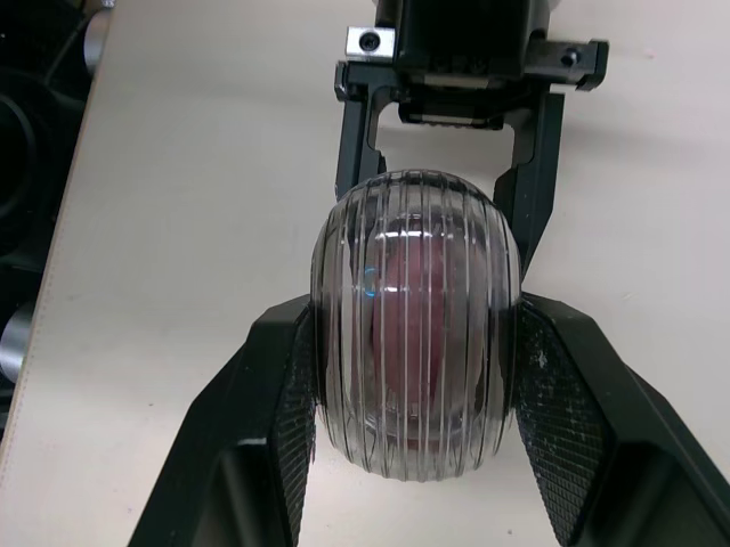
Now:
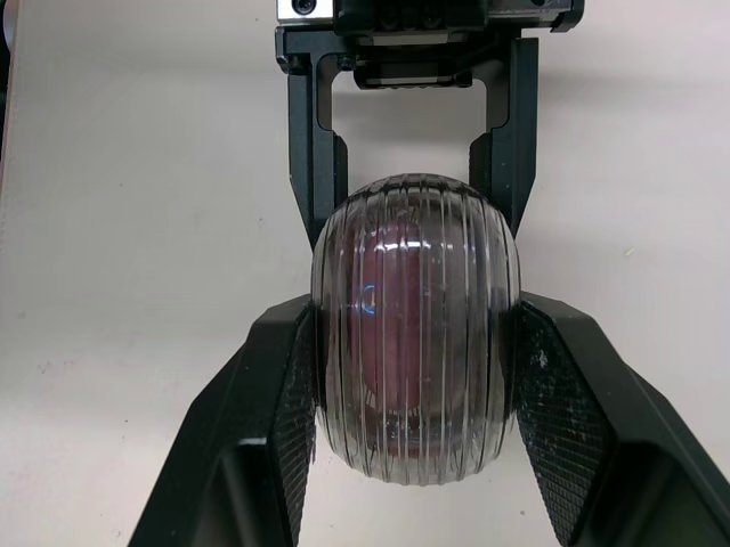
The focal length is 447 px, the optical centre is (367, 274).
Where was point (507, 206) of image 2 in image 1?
[523, 234]
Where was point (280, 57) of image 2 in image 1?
[338, 87]
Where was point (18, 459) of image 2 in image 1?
[48, 433]
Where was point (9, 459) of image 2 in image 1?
[39, 432]
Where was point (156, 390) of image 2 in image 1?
[184, 381]
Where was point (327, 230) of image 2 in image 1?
on the gripper
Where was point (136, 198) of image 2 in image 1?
[187, 204]
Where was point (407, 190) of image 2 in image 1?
on the gripper
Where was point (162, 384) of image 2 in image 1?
[190, 376]
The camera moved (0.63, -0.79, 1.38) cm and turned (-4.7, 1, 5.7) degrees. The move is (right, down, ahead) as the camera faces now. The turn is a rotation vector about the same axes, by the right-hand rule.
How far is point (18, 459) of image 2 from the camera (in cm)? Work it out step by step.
In image 1: (48, 433)
Lens distortion: small
Corrected for the turn = (48, 433) rotated by (4.7, -1, -5.7) degrees = (61, 425)
Parallax in x = 61 - 18 = 43 px
Pixels from centre = 61 - 367 = -306 px
Depth = (focal length * move right - pixels from centre * move ahead) / parallax = (447 * 0.63 - (-306) * 1.38) / 43 = (281.61 - (-422.28)) / 43 = 703.89 / 43 = 16.4 cm
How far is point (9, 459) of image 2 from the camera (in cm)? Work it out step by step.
In image 1: (39, 432)
Lens distortion: small
Corrected for the turn = (39, 432) rotated by (4.7, -1, -5.7) degrees = (52, 425)
Parallax in x = 52 - 9 = 43 px
Pixels from centre = 52 - 367 = -315 px
Depth = (focal length * move right - pixels from centre * move ahead) / parallax = (447 * 0.63 - (-315) * 1.38) / 43 = (281.61 - (-434.7)) / 43 = 716.31 / 43 = 16.7 cm
